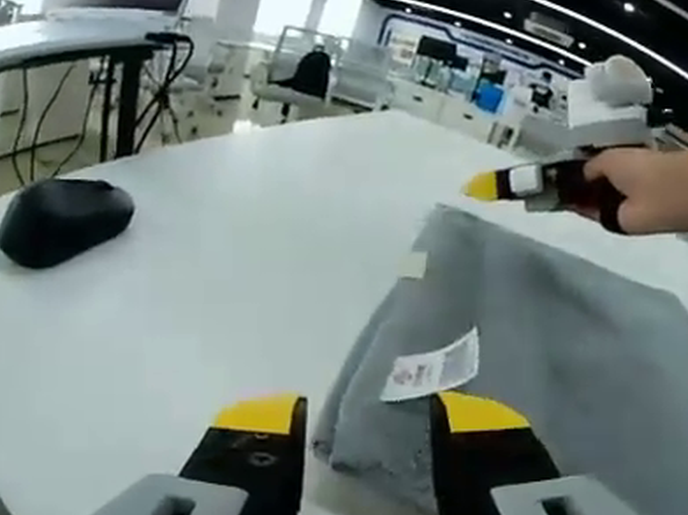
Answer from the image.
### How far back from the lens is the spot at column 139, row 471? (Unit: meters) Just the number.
0.103

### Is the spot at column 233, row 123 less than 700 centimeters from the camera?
Yep.

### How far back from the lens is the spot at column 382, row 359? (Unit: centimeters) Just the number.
18.7

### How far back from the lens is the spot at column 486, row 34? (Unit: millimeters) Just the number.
5119

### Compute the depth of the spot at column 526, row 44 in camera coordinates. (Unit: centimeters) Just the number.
495.8

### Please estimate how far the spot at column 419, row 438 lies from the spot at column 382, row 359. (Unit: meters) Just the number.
0.051

